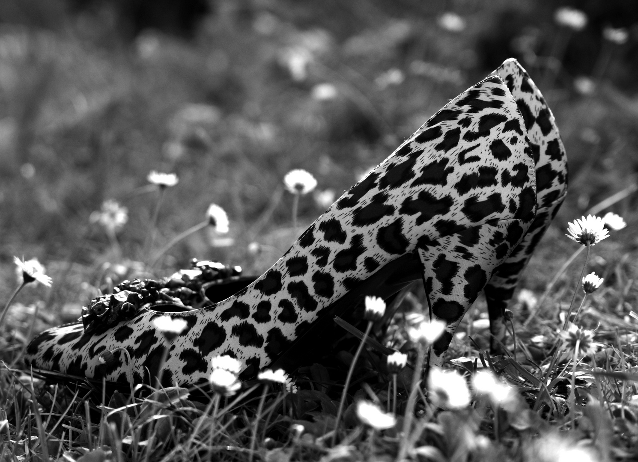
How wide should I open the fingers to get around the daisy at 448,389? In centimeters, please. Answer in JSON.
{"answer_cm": 1.8}

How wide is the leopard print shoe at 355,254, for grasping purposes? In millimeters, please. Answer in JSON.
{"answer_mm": 86}

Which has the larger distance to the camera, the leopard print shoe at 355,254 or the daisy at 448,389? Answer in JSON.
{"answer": "leopard print shoe"}

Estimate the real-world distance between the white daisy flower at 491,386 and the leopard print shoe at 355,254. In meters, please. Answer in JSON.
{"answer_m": 0.113}

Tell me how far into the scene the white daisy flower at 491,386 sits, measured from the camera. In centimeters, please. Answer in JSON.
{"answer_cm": 36.1}

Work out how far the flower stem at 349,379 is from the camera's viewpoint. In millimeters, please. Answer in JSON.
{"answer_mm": 404}

